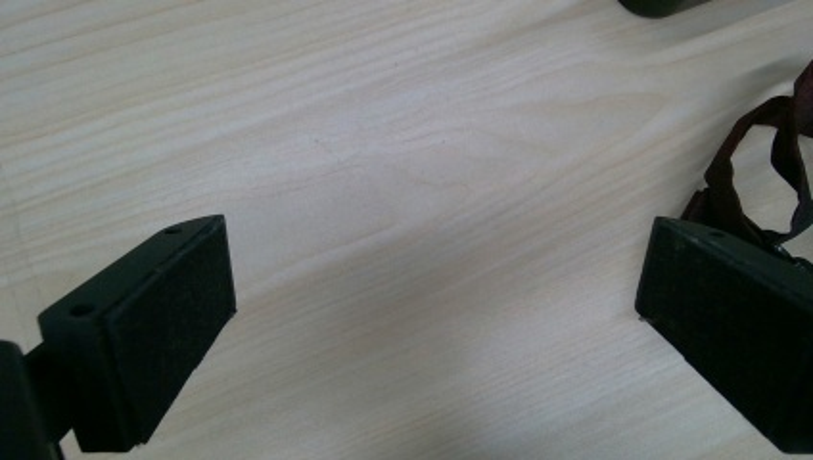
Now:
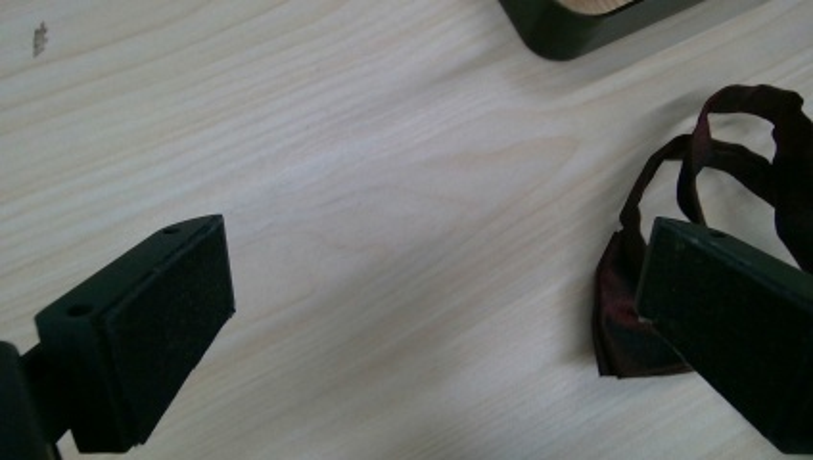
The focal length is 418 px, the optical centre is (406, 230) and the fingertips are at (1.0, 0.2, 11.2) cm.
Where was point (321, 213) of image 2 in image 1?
[405, 148]
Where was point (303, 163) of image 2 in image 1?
[390, 99]
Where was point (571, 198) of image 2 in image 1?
[655, 154]
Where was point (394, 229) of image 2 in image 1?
[476, 169]
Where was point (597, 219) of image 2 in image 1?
[680, 176]
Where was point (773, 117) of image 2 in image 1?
out of view
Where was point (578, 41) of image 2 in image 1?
[670, 1]
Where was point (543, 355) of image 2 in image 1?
[615, 306]
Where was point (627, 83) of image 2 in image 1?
[720, 45]
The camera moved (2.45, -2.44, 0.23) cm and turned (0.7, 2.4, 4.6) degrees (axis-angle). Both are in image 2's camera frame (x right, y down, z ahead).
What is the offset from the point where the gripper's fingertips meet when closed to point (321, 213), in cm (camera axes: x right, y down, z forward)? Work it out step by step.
Same point in image 1: (405, 148)
Lens distortion: small
Corrected for the turn = (405, 148) rotated by (-0.7, -2.4, -4.6) degrees = (381, 154)
Shift in x = 381 - 321 = 60 px
Pixels from centre = 381 - 406 = -25 px
Depth = (focal length × move right - pixels from centre × move ahead) / shift = (418 × 2.45 - (-25) × 0.23) / 60 = (1024.1 - (-5.75)) / 60 = 1029.85 / 60 = 17.2 cm
Right of the camera = (x - centre x) × depth / focal length = (321 - 406) × 17.2 / 418 = -3.5 cm
Down from the camera = (y - centre y) × depth / focal length = (213 - 230) × 17.2 / 418 = -0.7 cm
From the fingertips = (right, down, depth) - fingertips = (-3.5, -0.7, 17.2) - (1.0, 0.2, 11.2) = (-4.5, -0.9, 6.0) cm
Would closing now pinch that exact spot? no
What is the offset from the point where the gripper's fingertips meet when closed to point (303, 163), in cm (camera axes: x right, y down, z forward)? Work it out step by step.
Same point in image 1: (390, 99)
Lens distortion: small
Corrected for the turn = (390, 99) rotated by (-0.7, -2.4, -4.6) degrees = (362, 107)
Shift in x = 362 - 303 = 59 px
Pixels from centre = 362 - 406 = -44 px
Depth = (focal length × move right - pixels from centre × move ahead) / shift = (418 × 2.45 - (-44) × 0.23) / 59 = (1024.1 - (-10.12)) / 59 = 1034.22 / 59 = 17.5 cm
Right of the camera = (x - centre x) × depth / focal length = (303 - 406) × 17.5 / 418 = -4.3 cm
Down from the camera = (y - centre y) × depth / focal length = (163 - 230) × 17.5 / 418 = -2.8 cm
From the fingertips = (right, down, depth) - fingertips = (-4.3, -2.8, 17.5) - (1.0, 0.2, 11.2) = (-5.3, -3.0, 6.3) cm
Would closing now pinch that exact spot? no
